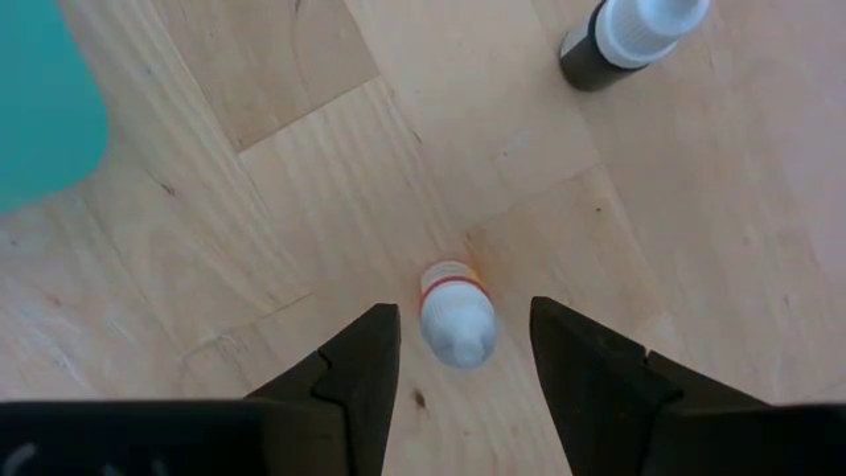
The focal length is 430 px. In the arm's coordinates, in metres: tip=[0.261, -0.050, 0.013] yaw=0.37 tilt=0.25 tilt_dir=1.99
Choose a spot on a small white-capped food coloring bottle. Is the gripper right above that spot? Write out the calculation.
Small white-capped food coloring bottle: pixel (455, 315)
Spot straight below the gripper: (466, 313)
Gap right in the image ≈ -0.004 m
Gap up in the image ≈ 0.005 m
Image right, in the arm's axes = (cos(yaw), sin(yaw)) = (cos(0.37), sin(0.37)) = (0.932, 0.362)
Image up, in the arm's axes = (-sin(yaw), cos(yaw)) = (-0.362, 0.932)
Move = gap right × image right + gap up × image up = -0.004 × (0.932, 0.362) + 0.005 × (-0.362, 0.932) = (-0.006, 0.003) m
New position = tip + move = (0.261, -0.050) + (-0.006, 0.003) = (0.255, -0.047) m
Length of the move = √((-0.006)² + 0.003²) = 0.007 m
Lined up (within 0.02 m)? 0.007 < 0.02, so yes
